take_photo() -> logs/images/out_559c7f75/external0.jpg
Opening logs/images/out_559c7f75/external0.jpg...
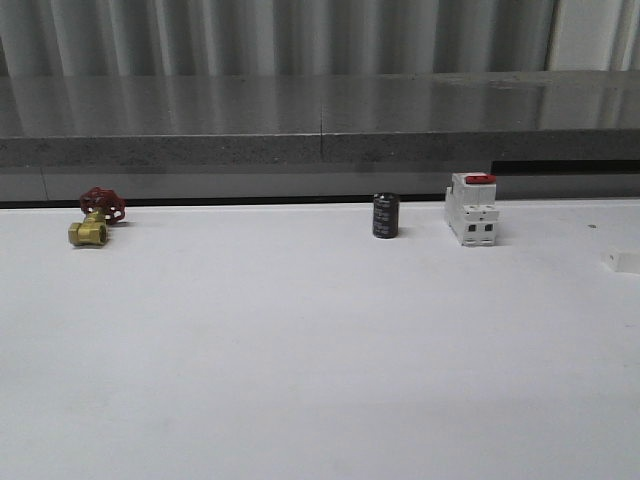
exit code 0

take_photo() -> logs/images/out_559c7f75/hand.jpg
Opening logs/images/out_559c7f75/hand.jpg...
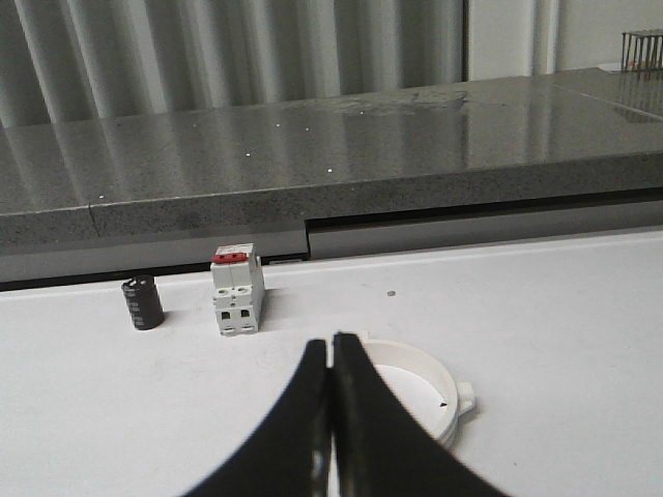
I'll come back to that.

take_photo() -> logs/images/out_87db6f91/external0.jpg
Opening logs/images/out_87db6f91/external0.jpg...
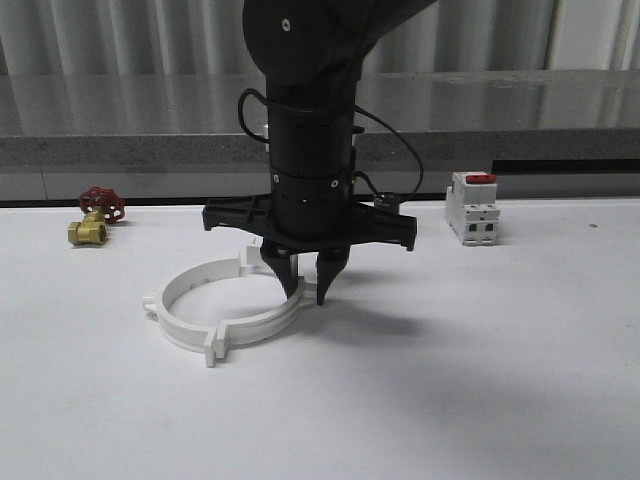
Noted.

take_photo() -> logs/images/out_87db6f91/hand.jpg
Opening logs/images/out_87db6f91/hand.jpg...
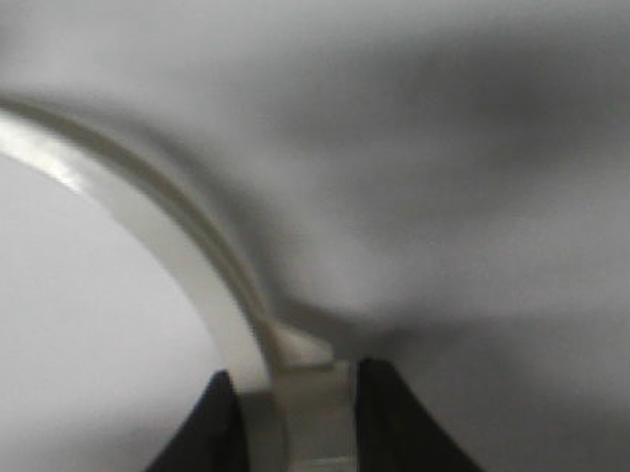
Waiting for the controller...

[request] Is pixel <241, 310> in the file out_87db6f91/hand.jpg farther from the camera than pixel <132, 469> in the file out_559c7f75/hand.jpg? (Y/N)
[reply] N
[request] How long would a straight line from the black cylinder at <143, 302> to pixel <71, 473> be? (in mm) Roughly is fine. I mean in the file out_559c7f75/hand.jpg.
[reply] 172 mm
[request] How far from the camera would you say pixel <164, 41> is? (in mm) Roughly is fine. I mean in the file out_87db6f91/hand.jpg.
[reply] 122 mm
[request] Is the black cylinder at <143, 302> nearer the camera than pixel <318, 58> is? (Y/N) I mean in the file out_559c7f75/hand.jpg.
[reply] Y
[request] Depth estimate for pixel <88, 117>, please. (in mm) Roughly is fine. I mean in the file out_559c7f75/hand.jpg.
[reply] 1137 mm
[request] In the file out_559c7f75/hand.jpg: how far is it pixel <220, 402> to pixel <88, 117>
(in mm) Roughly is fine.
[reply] 949 mm
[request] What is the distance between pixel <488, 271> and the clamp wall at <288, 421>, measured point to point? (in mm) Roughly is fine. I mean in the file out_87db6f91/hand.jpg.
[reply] 43 mm
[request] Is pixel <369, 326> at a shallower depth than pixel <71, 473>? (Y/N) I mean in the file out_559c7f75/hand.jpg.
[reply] N
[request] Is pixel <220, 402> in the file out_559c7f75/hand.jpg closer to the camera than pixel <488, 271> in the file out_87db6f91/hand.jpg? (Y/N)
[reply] N
